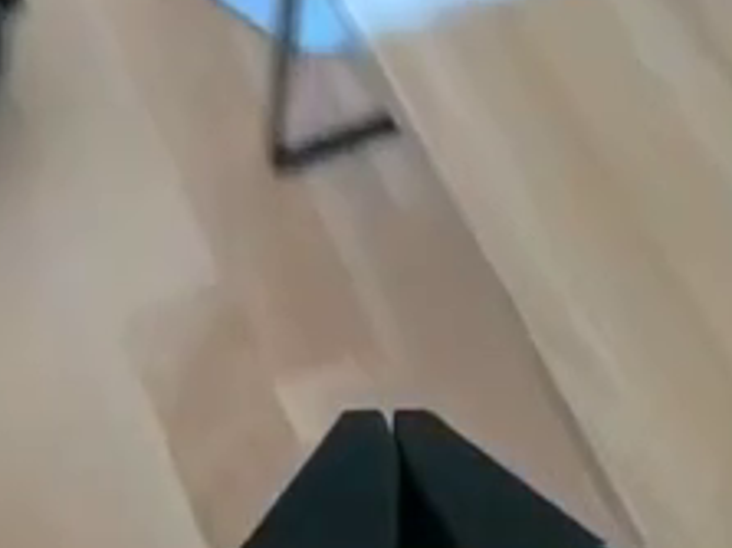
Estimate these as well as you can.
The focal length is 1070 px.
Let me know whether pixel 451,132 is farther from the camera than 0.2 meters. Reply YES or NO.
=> YES
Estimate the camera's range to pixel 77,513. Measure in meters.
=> 0.398 meters
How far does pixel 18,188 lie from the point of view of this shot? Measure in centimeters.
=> 45.4 centimeters
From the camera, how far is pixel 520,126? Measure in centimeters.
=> 31.8 centimeters
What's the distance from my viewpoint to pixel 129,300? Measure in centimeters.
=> 44.0 centimeters
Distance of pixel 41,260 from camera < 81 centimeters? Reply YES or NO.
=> YES
